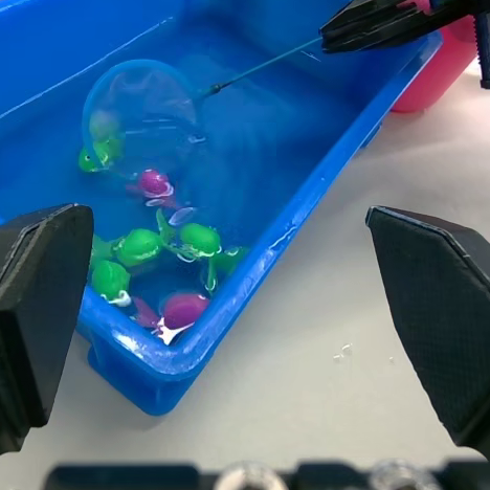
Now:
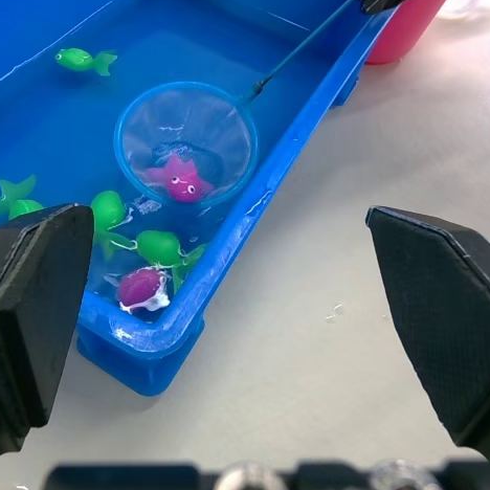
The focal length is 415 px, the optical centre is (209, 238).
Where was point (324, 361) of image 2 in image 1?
[328, 400]
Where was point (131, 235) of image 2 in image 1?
moved
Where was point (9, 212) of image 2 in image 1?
hidden
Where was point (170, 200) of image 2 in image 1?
moved
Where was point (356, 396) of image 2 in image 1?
[358, 438]
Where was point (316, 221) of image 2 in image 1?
[332, 259]
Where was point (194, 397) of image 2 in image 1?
[197, 422]
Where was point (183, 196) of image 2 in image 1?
moved
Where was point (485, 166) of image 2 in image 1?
out of view
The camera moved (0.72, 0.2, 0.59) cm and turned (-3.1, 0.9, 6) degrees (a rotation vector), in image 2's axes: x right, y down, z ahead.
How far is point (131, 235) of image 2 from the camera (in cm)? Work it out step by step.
In image 1: it moved, so can't triangulate
Depth ≈ 21.7 cm
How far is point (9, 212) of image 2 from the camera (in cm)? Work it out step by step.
In image 1: hidden, so can't triangulate
Depth ≈ 21.1 cm
